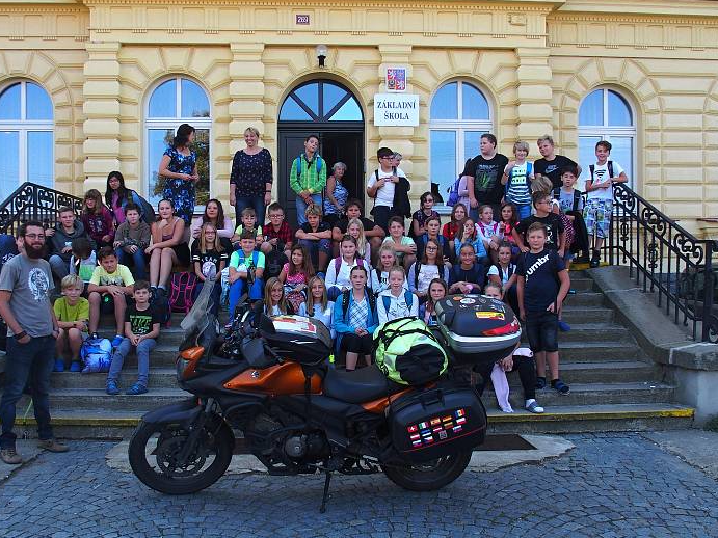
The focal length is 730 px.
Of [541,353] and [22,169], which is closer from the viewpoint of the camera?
[541,353]

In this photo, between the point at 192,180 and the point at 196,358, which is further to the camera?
the point at 192,180

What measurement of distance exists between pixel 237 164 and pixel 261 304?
568cm

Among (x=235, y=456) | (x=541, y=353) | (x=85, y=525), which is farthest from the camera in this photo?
(x=541, y=353)

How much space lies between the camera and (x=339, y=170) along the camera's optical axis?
35.0 feet

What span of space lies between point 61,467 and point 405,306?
146 inches

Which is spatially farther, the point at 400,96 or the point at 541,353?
the point at 400,96

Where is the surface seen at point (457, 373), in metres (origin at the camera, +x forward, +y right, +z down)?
(5.22, 0.71, 0.75)

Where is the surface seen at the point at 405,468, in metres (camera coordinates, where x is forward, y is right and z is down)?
(5.21, 0.34, 1.44)

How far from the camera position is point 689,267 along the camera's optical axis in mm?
8612

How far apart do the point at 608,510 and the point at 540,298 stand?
9.98ft

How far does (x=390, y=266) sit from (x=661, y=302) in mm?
3481

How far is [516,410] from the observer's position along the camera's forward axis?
7.29 meters

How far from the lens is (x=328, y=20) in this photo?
12782 millimetres

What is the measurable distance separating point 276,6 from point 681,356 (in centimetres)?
887

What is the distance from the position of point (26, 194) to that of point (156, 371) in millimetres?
4176

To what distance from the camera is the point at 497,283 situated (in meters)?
8.53

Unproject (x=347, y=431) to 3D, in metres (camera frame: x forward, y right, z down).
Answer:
(4.96, -0.08, 1.11)

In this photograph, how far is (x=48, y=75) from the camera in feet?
43.1

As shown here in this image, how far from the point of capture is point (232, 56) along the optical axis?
12750 millimetres

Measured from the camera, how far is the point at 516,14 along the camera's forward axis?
13.1 m

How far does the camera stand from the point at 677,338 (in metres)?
8.13

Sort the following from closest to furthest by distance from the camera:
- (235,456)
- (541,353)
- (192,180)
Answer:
(235,456)
(541,353)
(192,180)
